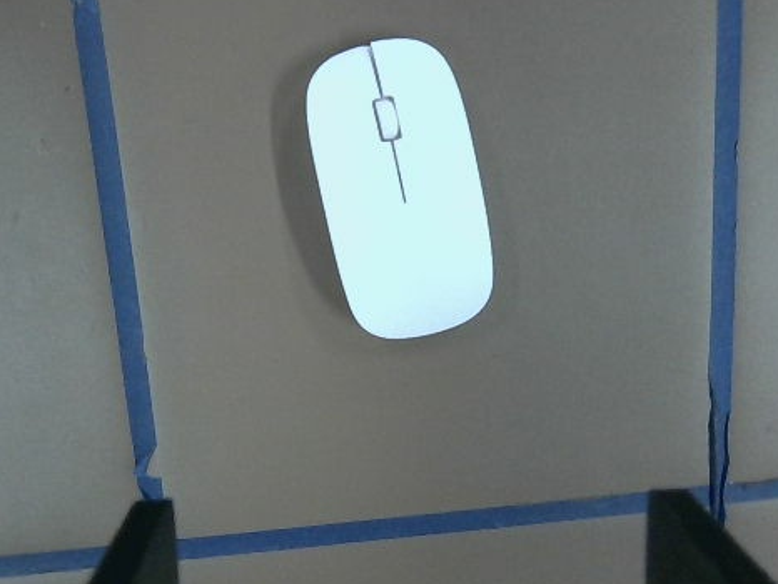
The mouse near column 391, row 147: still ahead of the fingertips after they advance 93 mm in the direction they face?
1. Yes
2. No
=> 1
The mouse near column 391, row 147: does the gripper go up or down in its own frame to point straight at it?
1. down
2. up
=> 2
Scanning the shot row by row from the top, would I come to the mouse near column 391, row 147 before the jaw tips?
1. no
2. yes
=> 2
